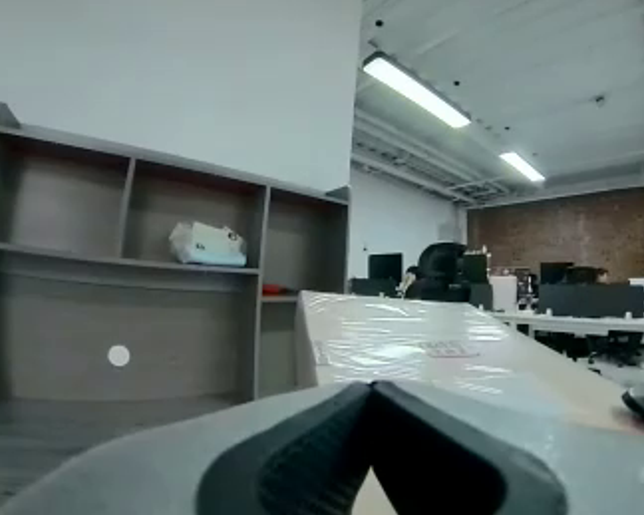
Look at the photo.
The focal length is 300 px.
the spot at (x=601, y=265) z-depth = 3377 millimetres
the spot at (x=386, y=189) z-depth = 4543 millimetres
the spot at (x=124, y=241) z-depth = 650 millimetres
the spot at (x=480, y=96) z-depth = 2455 millimetres
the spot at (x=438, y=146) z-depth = 3553 millimetres
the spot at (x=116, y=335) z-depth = 637 millimetres
